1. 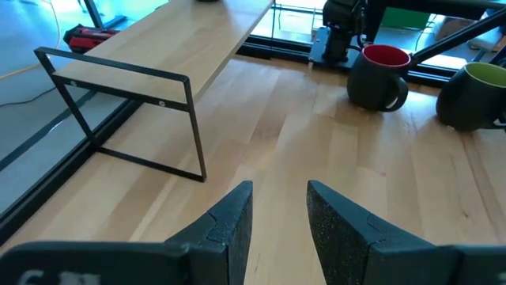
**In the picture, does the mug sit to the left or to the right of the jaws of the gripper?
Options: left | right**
right

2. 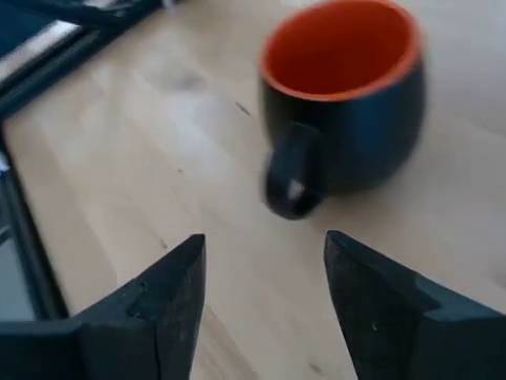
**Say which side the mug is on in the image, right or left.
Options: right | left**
right

